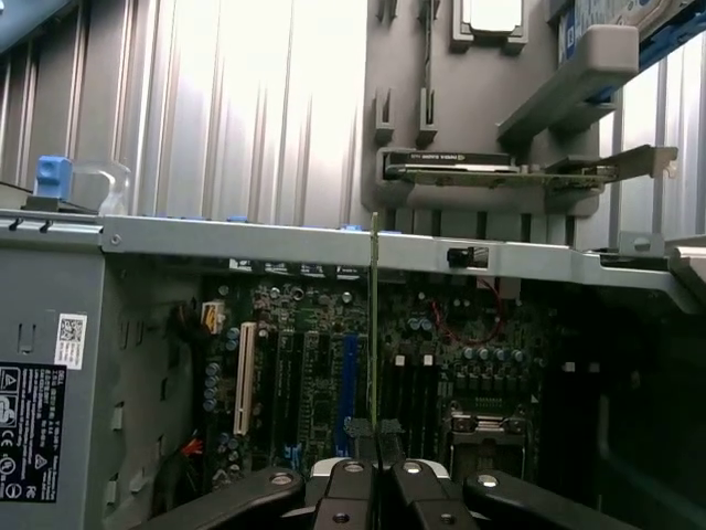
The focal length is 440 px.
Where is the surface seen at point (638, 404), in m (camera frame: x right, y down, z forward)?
(0.209, 0.098, 0.314)

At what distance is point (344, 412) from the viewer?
0.347 m

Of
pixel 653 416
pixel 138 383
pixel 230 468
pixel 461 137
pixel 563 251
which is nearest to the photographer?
pixel 563 251

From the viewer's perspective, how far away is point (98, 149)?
0.371 metres

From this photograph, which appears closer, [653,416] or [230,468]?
[653,416]

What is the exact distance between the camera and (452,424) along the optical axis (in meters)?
0.349

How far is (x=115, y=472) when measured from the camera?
0.760 feet

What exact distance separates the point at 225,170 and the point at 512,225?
256mm

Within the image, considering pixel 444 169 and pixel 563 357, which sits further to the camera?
pixel 563 357

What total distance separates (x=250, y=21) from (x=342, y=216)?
0.633ft

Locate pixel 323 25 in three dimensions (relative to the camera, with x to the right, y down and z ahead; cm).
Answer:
(-2.5, -21.7, 38.3)

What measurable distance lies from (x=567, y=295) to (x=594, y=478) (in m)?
0.152

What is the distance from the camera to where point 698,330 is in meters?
0.262

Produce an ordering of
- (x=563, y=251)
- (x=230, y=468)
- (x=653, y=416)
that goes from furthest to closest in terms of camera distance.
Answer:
(x=230, y=468)
(x=653, y=416)
(x=563, y=251)

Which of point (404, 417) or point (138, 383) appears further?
point (404, 417)

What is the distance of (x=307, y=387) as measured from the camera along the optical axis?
35.2 centimetres

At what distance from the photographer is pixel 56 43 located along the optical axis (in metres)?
0.373

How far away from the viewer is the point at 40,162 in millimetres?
212

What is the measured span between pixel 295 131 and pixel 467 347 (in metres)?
0.234

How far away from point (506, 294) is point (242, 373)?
8.42 inches

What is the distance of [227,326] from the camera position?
0.352 meters

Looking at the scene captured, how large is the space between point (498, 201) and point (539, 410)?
0.179m

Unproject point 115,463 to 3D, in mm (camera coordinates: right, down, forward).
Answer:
(-127, 104, 231)
